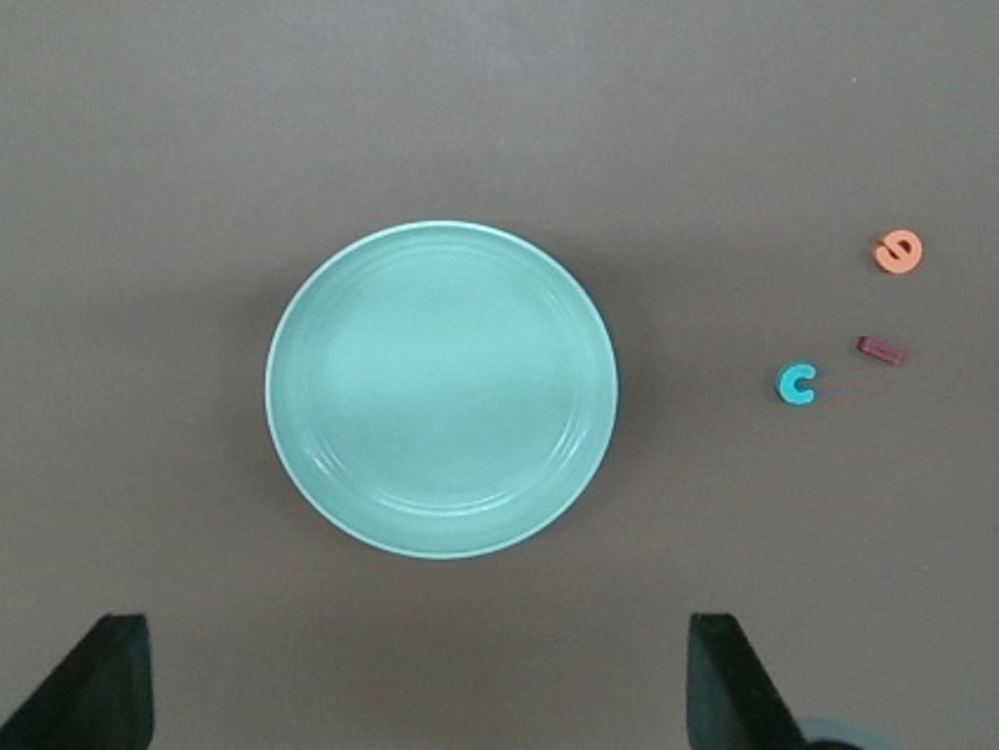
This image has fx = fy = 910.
Q: Planning a pinch grasp on the green plate located at (443, 375): how wide is it? Use a full sentence.
A: Width-wise, the green plate located at (443, 375) comes in at 0.20 m.
